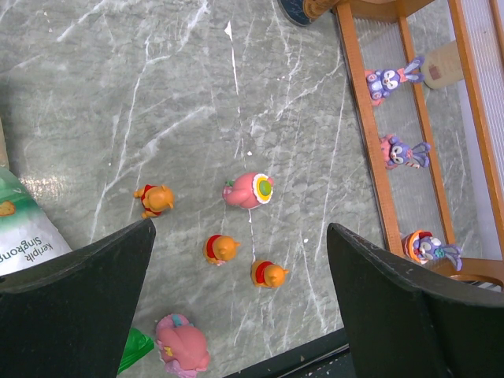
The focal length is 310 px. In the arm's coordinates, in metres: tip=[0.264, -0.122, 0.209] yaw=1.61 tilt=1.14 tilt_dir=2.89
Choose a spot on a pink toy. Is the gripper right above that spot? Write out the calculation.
Pink toy: at (181, 342)
Where the gripper would land: (143, 235)
Error right in the picture ≈ 0.027 m
Error up in the picture ≈ -0.095 m
Picture right, in the arm's axes = (cos(yaw), sin(yaw)) = (cos(1.61), sin(1.61)) = (-0.039, 0.999)
Picture up, in the arm's axes = (-sin(yaw), cos(yaw)) = (-0.999, -0.039)
Move = error right × picture right + error up × picture up = 0.027 × (-0.039, 0.999) + (-0.095) × (-0.999, -0.039) = (0.094, 0.031) m
New position = tip + move = (0.264, -0.122) + (0.094, 0.031) = (0.358, -0.091) m
Distance to move = √(0.094² + 0.031²) = 0.099 m
Lined up (within 0.02 m)? 0.099 ≥ 0.02, so no
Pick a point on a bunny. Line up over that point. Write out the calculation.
Bunny: at (383, 82)
Where the gripper would land: (143, 235)
Error right in the picture ≈ 0.342 m
Error up in the picture ≈ 0.251 m
Picture right, in the arm's axes = (cos(yaw), sin(yaw)) = (cos(1.61), sin(1.61)) = (-0.039, 0.999)
Picture up, in the arm's axes = (-sin(yaw), cos(yaw)) = (-0.999, -0.039)
Move = error right × picture right + error up × picture up = 0.342 × (-0.039, 0.999) + 0.251 × (-0.999, -0.039) = (-0.264, 0.332) m
New position = tip + move = (0.264, -0.122) + (-0.264, 0.332) = (0.000, 0.210) m
Distance to move = √((-0.264)² + 0.332²) = 0.424 m
Lined up to begin with (within 0.02 m)? 0.424 ≥ 0.02, so no
